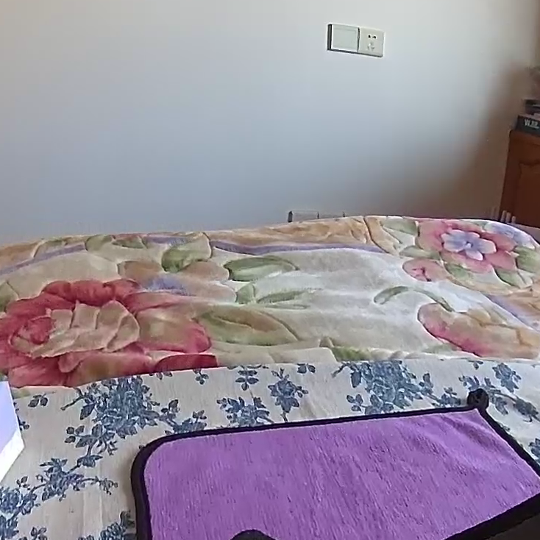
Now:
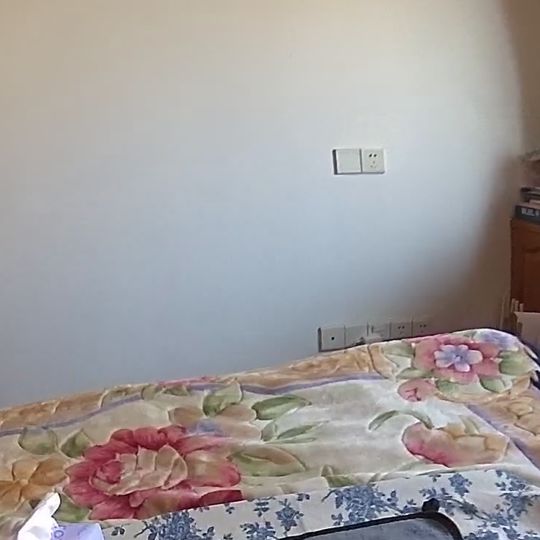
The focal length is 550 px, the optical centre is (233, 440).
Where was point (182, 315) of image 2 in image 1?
[137, 182]
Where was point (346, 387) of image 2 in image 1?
[340, 254]
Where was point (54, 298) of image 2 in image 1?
out of view
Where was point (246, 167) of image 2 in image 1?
[229, 29]
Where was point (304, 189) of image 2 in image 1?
[291, 60]
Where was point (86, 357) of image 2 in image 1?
[25, 225]
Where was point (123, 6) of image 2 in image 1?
out of view
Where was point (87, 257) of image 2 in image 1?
[38, 112]
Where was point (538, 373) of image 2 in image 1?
out of view
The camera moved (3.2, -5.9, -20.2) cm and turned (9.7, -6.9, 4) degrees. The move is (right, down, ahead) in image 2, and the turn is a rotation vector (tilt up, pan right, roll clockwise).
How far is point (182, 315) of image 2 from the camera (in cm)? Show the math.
Same point in image 1: (137, 182)
Lens distortion: too large to triangulate
Depth: about 176.4 cm
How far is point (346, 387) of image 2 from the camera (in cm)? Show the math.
Same point in image 1: (340, 254)
Lens distortion: too large to triangulate
Depth: about 98.8 cm
